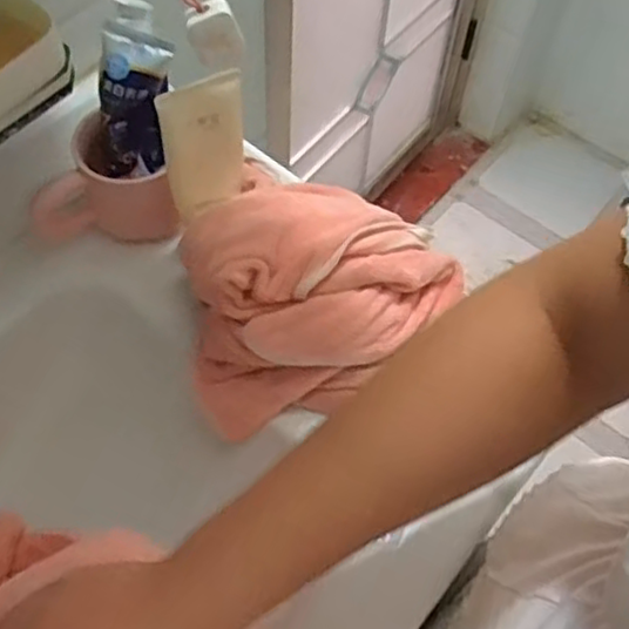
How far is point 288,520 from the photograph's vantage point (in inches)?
13.61

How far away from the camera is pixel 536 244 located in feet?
4.868

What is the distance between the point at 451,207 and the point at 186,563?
1.243 m

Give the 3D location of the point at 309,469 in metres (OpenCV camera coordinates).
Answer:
(-0.003, 0.067, 0.345)

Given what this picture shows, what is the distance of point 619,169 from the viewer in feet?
5.020

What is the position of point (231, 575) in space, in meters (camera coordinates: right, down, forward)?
(-0.036, 0.112, 0.346)

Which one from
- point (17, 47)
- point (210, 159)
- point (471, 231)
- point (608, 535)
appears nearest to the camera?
point (608, 535)

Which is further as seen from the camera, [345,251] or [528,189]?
[528,189]

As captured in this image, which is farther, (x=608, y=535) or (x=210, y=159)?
(x=210, y=159)

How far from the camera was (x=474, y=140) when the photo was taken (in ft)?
5.205

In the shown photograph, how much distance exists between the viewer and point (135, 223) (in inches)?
22.93

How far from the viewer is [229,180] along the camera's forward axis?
1.828ft

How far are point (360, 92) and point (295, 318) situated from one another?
819 mm

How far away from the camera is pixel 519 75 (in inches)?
58.83

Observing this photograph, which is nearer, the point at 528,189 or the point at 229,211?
the point at 229,211

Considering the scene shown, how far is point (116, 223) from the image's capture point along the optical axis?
58.4cm

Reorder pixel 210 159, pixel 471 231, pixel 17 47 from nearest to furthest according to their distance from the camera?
1. pixel 17 47
2. pixel 210 159
3. pixel 471 231

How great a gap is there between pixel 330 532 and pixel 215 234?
0.218 meters

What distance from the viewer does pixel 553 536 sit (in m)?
0.440

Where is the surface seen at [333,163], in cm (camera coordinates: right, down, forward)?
(3.4, -26.7, 137.2)

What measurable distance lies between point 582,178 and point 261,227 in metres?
1.188

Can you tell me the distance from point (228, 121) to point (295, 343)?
0.510ft

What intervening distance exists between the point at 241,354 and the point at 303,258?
77 millimetres
